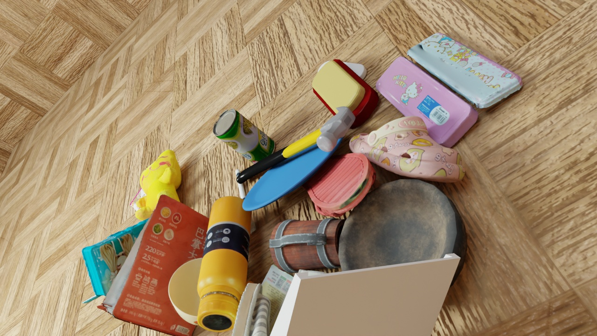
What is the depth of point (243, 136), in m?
0.850
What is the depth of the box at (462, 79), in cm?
67.4
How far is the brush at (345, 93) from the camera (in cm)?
80.7
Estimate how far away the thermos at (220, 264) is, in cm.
71.4
